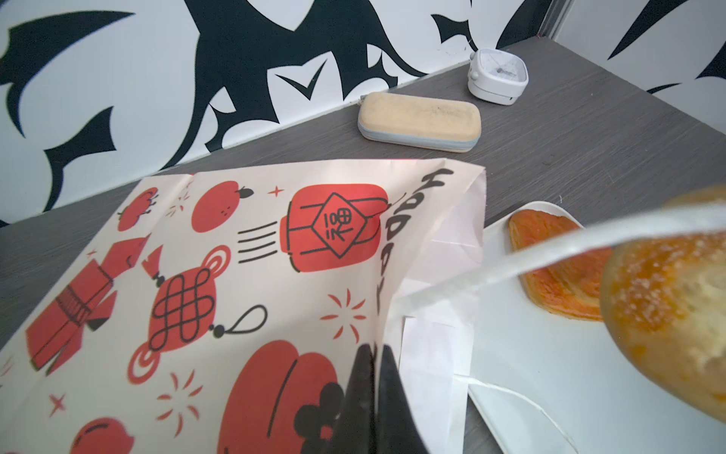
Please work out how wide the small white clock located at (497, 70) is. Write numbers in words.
Nine centimetres
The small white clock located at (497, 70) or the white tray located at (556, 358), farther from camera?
The small white clock
